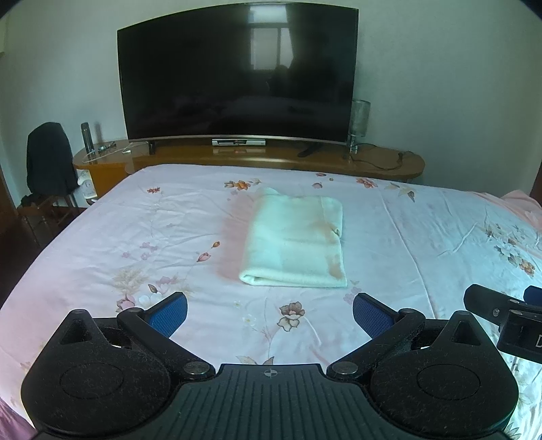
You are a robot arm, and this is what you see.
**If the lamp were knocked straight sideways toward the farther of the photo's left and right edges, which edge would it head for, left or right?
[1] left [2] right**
1

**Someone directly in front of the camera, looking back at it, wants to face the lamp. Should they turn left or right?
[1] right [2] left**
2

